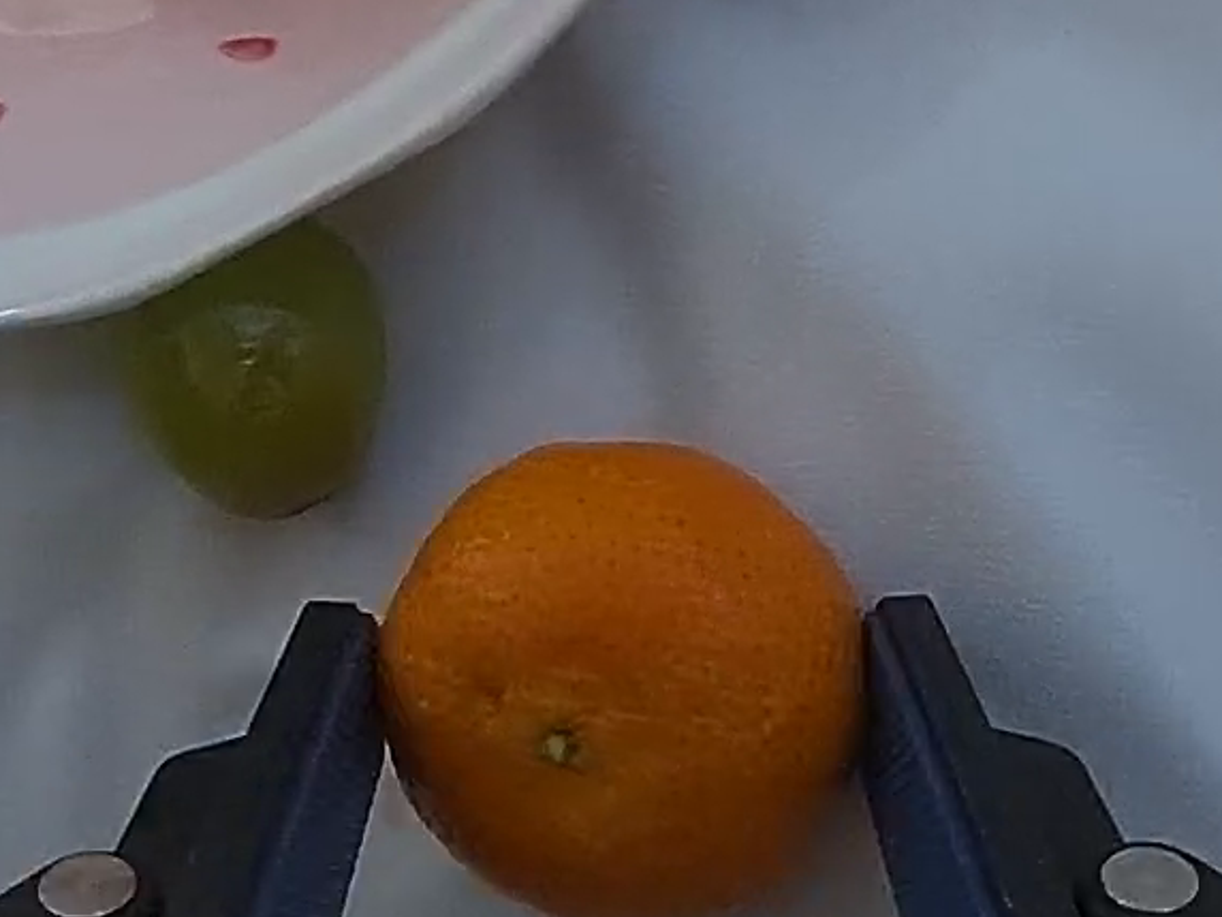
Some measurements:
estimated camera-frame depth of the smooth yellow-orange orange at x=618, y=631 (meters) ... 0.106
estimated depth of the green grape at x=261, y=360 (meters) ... 0.132
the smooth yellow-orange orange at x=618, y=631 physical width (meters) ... 0.042
